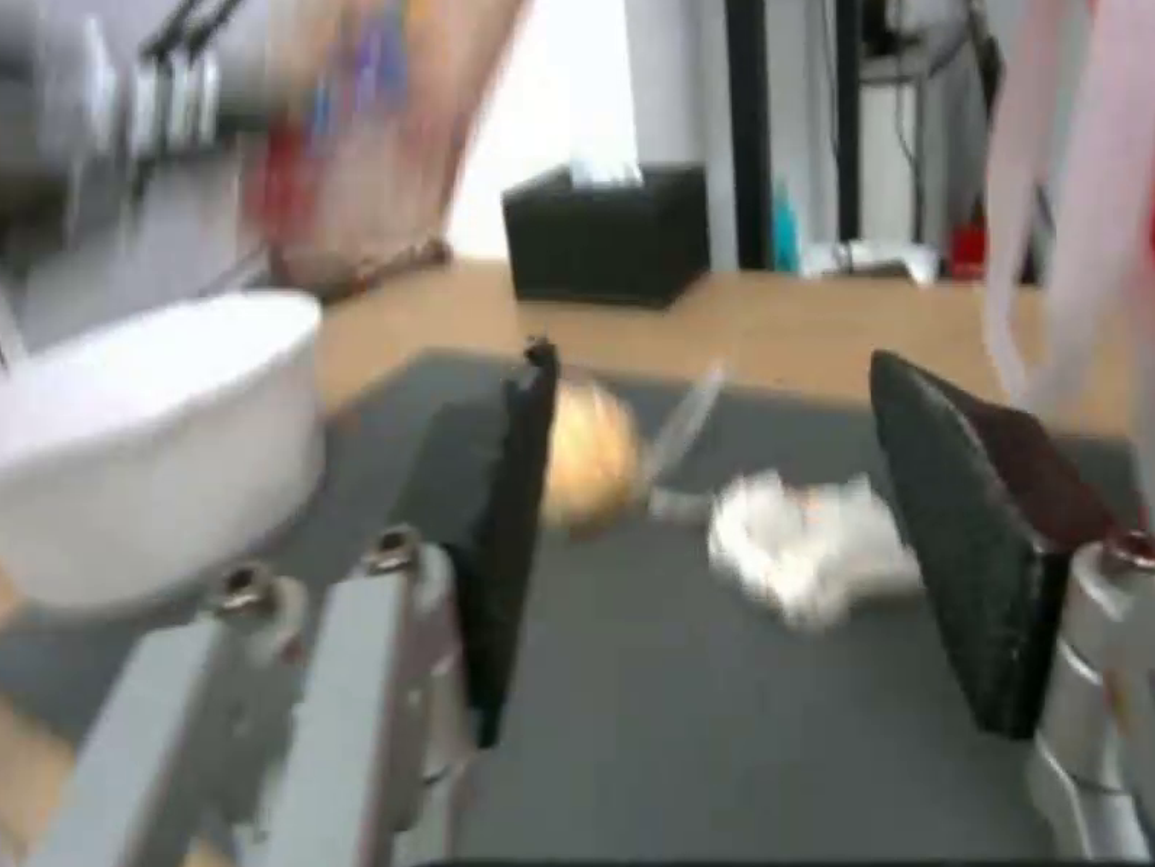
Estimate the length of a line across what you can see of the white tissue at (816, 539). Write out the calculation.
True size ≈ 8.7 cm
Endpoints: (729, 575), (887, 510)
Size in the image = √((887 − 729)² + (575 − 510)²) = 171 px
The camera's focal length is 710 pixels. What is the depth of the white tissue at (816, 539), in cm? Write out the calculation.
Distance from the camera = focal length × true size ÷ size in the image = 710 × 8.7 ÷ 171 = 36.1 cm
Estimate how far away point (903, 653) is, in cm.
33.5
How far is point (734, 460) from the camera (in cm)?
48.9
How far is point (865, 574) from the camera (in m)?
0.352
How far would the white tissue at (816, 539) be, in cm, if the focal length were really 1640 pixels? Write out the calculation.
Distance from the camera = focal length × true size ÷ size in the image = 1640 × 8.7 ÷ 171 = 83.4 cm
